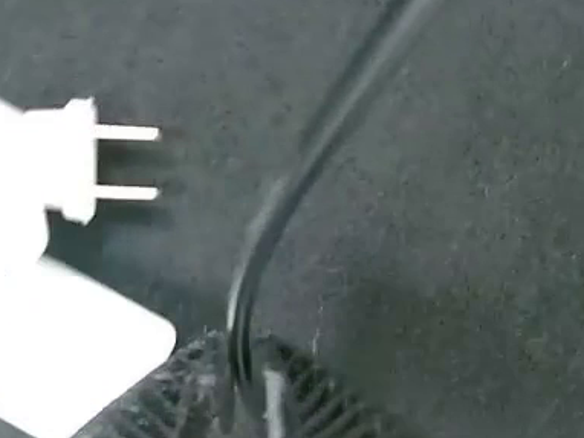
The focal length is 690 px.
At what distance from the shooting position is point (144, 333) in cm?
14.3

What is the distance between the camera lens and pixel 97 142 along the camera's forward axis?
0.157 m

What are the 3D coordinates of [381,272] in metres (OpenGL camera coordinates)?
(0.022, -0.013, -0.170)

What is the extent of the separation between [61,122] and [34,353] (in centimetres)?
4.7

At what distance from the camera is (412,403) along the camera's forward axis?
17.4cm

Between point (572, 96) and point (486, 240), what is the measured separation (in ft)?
0.134

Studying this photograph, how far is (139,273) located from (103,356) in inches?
1.06

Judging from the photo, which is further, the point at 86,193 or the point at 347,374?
the point at 347,374

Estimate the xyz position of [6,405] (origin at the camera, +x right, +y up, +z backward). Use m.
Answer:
(-0.058, -0.038, -0.139)

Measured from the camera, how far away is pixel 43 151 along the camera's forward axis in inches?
5.38

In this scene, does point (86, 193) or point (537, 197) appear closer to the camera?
point (86, 193)

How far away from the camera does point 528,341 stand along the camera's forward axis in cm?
17.7

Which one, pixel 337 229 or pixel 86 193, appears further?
pixel 337 229

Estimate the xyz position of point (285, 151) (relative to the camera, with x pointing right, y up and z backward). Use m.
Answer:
(-0.002, 0.016, -0.164)

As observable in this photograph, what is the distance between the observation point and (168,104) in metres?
0.159

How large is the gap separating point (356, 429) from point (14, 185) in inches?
3.03

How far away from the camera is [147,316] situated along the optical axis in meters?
0.147

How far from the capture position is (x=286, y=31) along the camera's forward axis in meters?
0.162

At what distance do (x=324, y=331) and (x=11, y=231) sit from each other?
76 millimetres

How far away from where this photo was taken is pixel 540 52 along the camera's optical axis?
0.172 m

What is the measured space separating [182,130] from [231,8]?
0.029 metres
